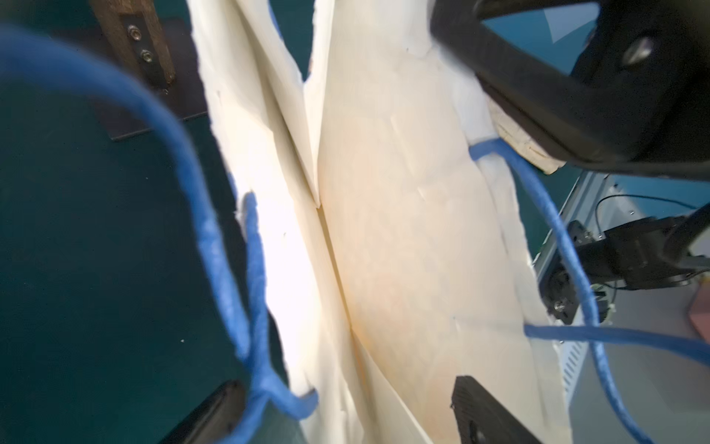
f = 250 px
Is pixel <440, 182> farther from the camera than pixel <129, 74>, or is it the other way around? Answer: pixel <129, 74>
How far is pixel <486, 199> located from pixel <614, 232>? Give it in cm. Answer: 40.8
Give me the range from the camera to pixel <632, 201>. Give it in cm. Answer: 55.7
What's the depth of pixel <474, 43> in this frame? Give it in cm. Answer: 8.3
